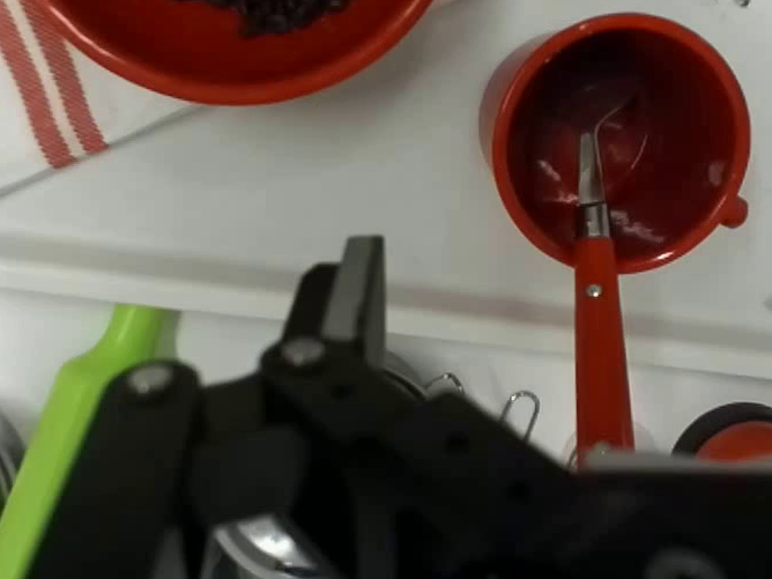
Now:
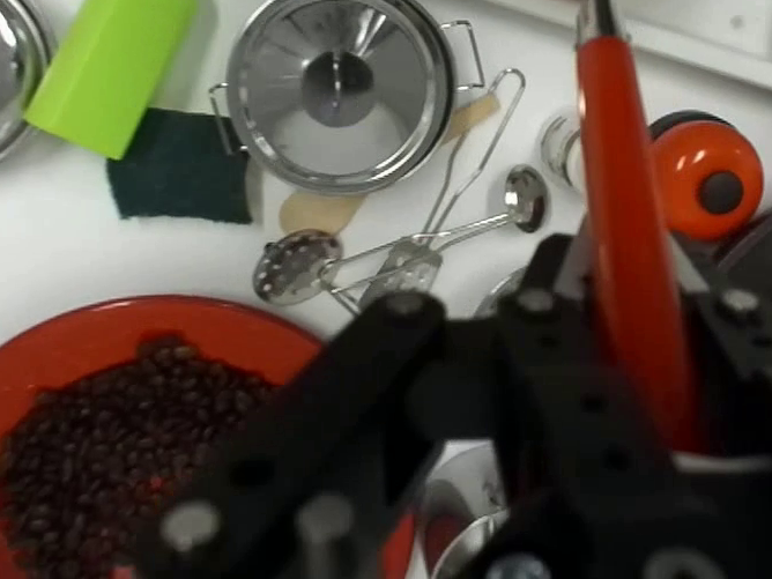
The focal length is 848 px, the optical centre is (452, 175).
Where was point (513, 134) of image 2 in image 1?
hidden
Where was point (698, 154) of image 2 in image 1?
hidden
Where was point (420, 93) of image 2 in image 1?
hidden
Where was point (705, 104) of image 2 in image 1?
[750, 398]
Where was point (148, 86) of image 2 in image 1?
hidden
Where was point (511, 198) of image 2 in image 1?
hidden
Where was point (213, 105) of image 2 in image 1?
hidden
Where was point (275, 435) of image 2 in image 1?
on the gripper
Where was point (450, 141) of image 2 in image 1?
hidden
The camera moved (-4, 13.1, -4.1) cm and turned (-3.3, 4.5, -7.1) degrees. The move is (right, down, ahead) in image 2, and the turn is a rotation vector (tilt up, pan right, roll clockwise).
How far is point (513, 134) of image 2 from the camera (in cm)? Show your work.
In image 1: hidden, so can't triangulate
Depth by eye ≈ 43.4 cm
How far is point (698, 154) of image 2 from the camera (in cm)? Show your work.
In image 1: hidden, so can't triangulate
Depth by eye ≈ 41.5 cm
